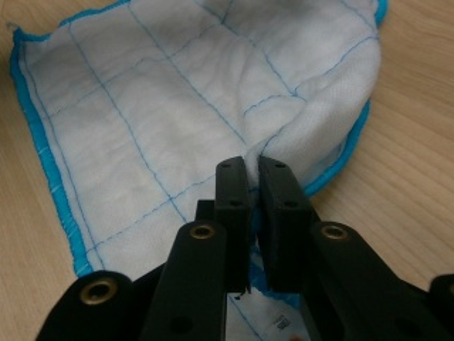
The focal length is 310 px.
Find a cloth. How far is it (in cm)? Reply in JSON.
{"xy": [168, 85], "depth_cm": 17.7}
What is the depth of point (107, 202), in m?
0.132
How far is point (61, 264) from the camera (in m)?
0.132
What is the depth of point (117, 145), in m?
0.159
